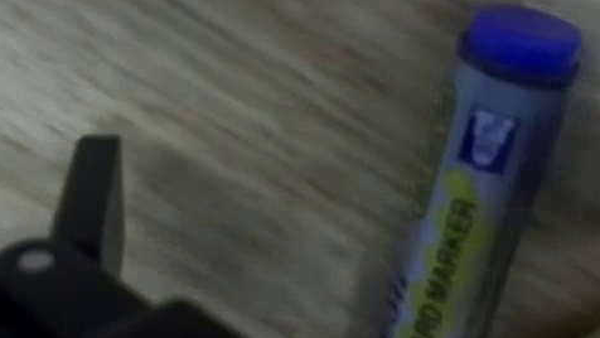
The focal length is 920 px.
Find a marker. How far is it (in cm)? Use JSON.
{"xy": [488, 178], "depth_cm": 14.5}
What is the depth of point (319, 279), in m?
0.18
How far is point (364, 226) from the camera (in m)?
0.17
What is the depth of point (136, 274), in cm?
18.0
